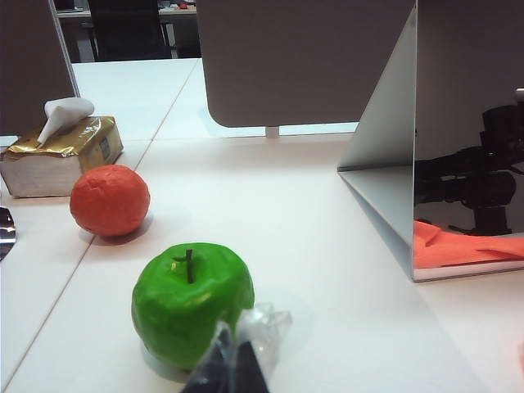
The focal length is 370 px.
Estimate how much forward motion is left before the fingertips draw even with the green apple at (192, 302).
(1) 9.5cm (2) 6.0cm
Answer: 1
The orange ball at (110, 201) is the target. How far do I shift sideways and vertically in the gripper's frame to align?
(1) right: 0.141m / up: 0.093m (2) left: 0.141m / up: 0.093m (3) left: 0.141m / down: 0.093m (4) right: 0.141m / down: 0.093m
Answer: 3
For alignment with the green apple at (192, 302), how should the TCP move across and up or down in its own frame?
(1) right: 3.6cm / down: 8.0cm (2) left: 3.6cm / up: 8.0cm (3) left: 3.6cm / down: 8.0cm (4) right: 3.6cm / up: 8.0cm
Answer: 3
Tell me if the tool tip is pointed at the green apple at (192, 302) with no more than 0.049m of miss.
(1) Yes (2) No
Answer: 2
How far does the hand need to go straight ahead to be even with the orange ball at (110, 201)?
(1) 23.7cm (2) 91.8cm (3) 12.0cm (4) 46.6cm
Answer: 1
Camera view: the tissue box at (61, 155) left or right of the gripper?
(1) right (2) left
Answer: 2
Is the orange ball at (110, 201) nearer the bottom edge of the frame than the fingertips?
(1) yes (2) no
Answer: 2
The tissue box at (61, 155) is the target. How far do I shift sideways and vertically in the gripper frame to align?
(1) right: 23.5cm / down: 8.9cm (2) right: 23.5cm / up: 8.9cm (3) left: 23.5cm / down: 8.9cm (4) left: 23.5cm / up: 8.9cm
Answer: 3
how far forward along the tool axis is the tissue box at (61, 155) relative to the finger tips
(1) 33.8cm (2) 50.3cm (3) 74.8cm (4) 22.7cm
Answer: 1
